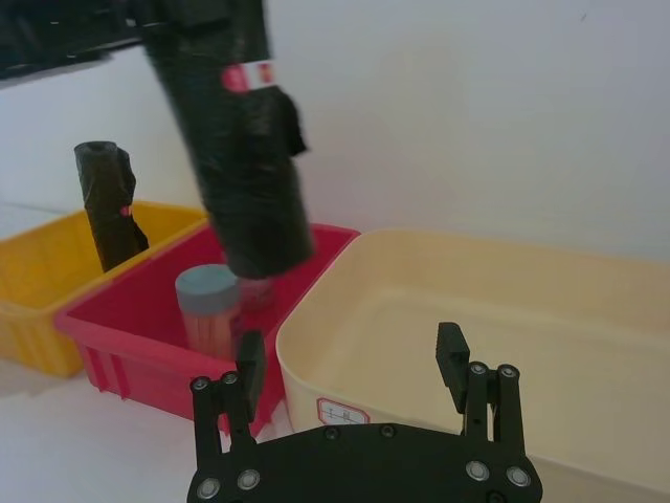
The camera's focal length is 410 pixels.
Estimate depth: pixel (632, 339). around 39.1cm
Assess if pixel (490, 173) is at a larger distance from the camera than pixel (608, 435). yes
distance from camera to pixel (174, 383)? around 28.6cm
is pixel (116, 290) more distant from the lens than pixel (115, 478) yes
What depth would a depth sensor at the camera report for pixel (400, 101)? around 44.7cm
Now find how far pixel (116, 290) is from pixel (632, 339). around 47.6cm
